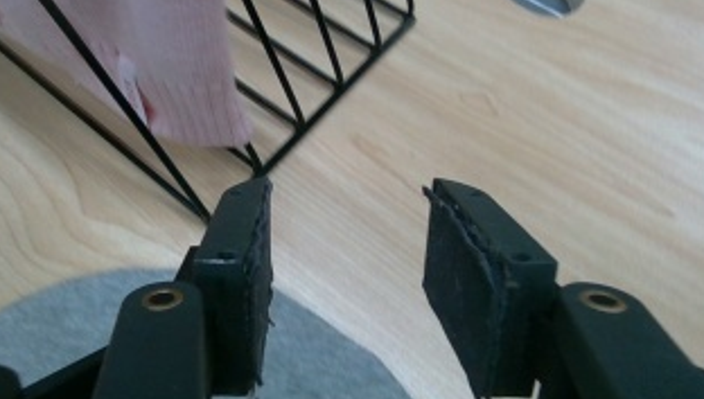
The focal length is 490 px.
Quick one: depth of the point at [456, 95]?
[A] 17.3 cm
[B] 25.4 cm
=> [B]
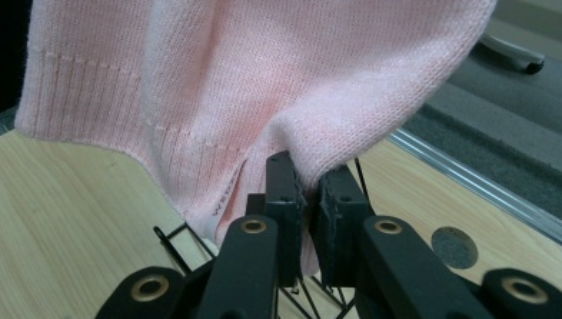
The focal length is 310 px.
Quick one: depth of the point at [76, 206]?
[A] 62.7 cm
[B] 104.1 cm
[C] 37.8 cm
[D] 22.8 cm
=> [C]
